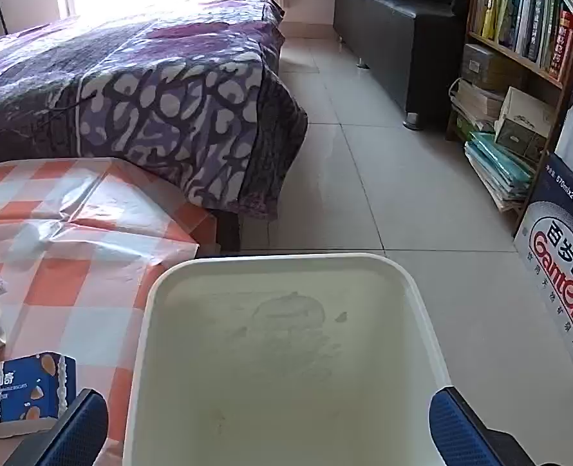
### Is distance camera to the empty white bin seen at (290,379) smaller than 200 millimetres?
no

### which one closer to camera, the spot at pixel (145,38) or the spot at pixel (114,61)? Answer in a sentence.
Of the spot at pixel (145,38) and the spot at pixel (114,61), nearest the camera position is the spot at pixel (114,61).

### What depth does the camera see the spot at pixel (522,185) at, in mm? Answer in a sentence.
In this image, the depth of the spot at pixel (522,185) is roughly 747 millimetres.

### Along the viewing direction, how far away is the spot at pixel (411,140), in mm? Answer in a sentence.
Along the camera's viewing axis, the spot at pixel (411,140) is 1155 millimetres out.

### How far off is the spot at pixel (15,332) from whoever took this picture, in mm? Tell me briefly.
The depth of the spot at pixel (15,332) is 275 millimetres.

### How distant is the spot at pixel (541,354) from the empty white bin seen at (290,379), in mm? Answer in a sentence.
distance from the empty white bin seen at (290,379) to the spot at pixel (541,354) is roughly 461 millimetres

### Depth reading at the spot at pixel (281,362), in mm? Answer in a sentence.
Seen from the camera, the spot at pixel (281,362) lies at a depth of 428 millimetres.

